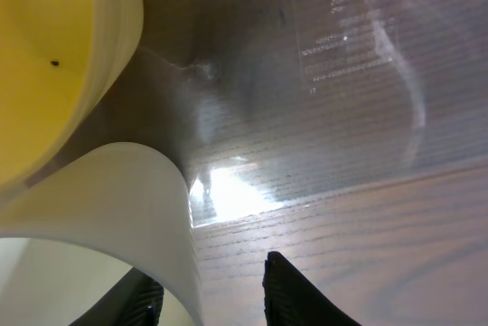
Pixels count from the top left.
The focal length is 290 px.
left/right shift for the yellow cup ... 7.5 centimetres left
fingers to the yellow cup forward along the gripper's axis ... 5.5 centimetres
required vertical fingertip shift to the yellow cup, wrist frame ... 5.8 centimetres up
